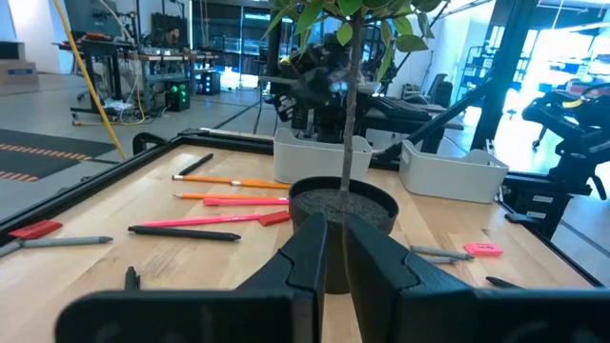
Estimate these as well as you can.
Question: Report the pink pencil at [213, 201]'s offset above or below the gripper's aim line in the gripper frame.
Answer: Down by 16.1 cm.

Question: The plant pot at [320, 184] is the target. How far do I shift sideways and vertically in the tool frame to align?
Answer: Right by 0.6 cm, down by 9.1 cm.

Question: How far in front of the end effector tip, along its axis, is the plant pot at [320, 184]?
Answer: ~27.0 cm.

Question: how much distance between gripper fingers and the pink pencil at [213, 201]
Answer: ~43.5 cm.

